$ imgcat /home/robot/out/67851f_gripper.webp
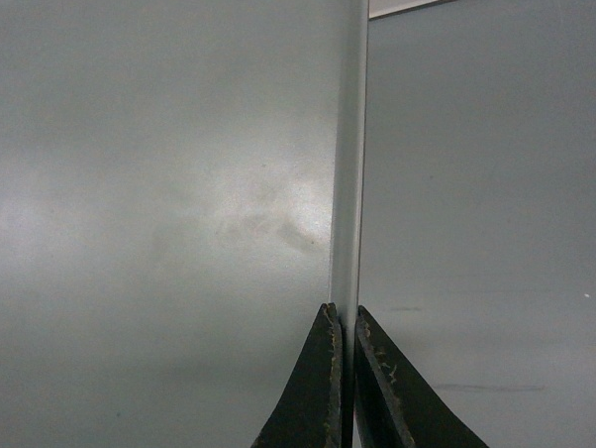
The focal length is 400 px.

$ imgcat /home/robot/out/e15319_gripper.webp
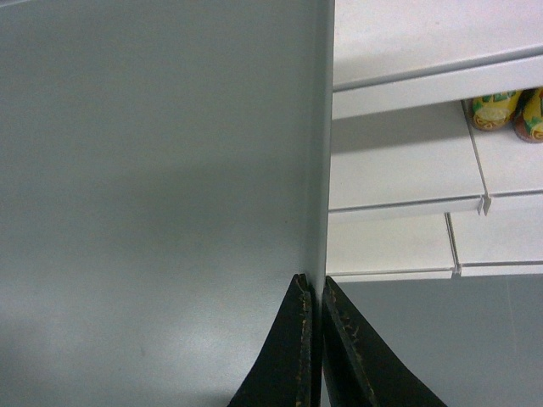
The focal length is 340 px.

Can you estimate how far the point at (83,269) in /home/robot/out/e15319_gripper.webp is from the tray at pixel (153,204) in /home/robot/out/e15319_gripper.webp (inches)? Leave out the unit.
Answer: 1.4
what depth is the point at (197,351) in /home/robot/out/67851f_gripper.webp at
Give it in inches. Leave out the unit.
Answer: 4.4
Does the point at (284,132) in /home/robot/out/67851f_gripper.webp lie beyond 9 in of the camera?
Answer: No
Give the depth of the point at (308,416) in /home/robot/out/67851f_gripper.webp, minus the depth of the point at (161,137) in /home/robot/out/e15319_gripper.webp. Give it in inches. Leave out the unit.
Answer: -2.9
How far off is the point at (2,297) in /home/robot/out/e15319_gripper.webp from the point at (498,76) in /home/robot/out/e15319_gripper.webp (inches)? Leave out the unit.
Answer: 14.0
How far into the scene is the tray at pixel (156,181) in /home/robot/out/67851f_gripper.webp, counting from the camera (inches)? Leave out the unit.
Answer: 5.2
